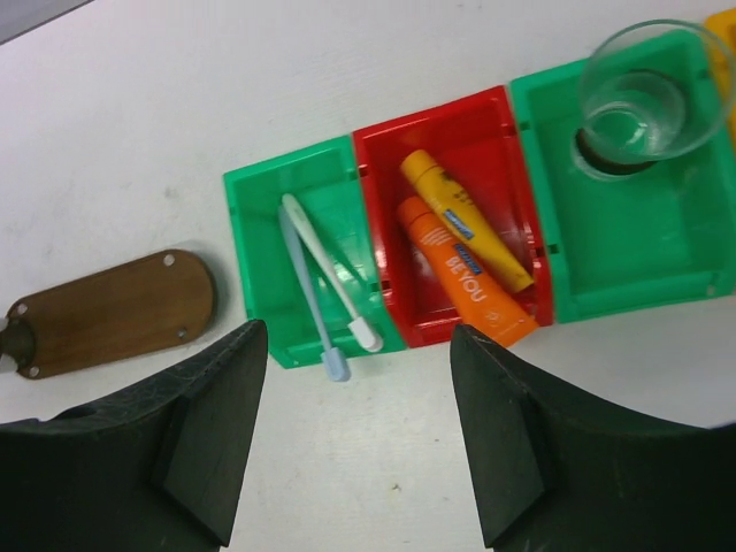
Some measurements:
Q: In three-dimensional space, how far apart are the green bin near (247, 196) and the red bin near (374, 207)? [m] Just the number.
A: 0.124
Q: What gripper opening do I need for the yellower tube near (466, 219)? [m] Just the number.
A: 0.028
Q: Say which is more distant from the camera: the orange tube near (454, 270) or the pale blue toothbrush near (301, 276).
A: pale blue toothbrush
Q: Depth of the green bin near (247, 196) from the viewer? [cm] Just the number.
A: 40.1
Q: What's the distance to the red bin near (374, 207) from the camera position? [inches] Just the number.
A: 13.7
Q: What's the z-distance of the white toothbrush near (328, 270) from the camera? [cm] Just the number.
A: 40.3
